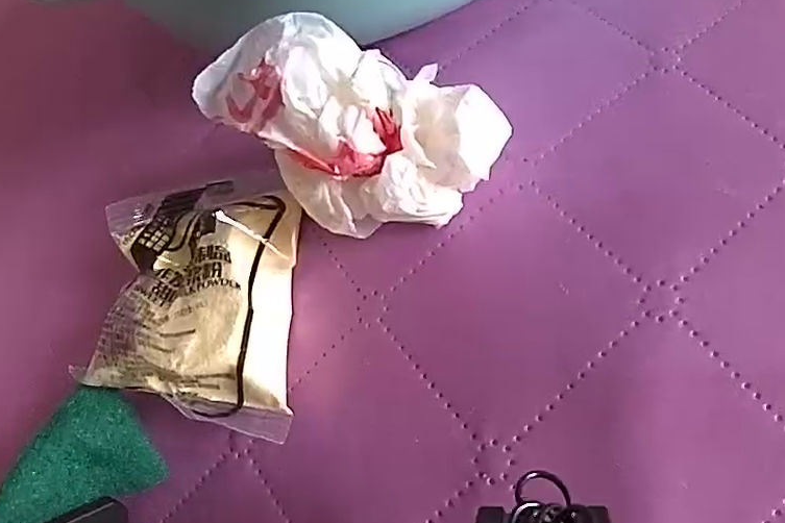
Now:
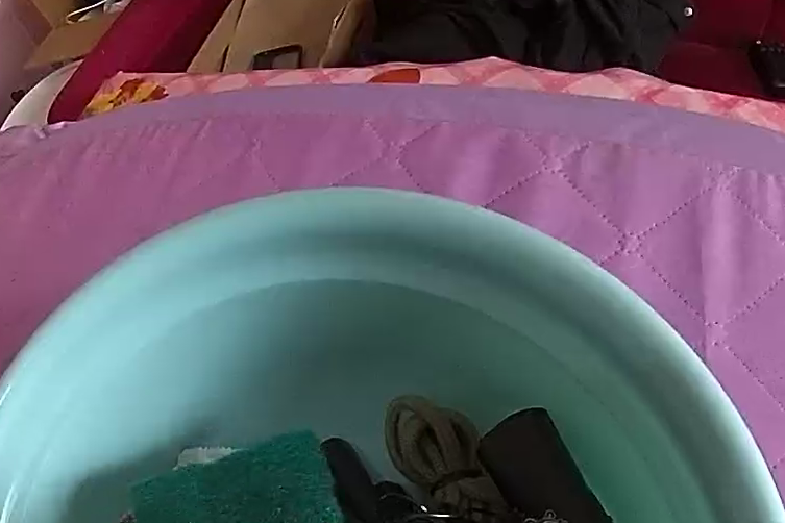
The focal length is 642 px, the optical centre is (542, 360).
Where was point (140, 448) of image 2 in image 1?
out of view
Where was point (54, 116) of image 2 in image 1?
out of view
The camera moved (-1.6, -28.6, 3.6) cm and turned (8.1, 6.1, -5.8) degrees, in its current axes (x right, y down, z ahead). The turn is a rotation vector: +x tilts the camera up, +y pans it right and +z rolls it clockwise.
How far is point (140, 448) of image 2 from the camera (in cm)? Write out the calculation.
Same point in image 1: out of view, so can't triangulate
Depth ≈ 21.1 cm
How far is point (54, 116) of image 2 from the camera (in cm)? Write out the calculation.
Same point in image 1: out of view, so can't triangulate
Depth ≈ 61.9 cm
